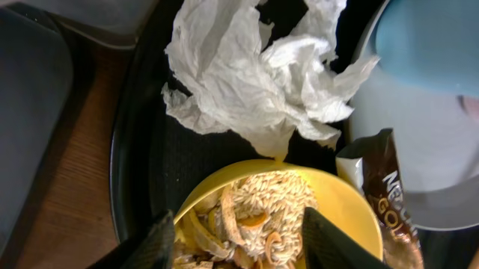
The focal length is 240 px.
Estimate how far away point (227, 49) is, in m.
0.101
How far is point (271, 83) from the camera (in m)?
0.098
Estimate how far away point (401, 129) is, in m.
0.170
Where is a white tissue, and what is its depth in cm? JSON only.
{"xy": [270, 93], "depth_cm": 10.1}
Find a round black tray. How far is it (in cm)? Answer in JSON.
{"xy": [163, 158], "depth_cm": 14.6}
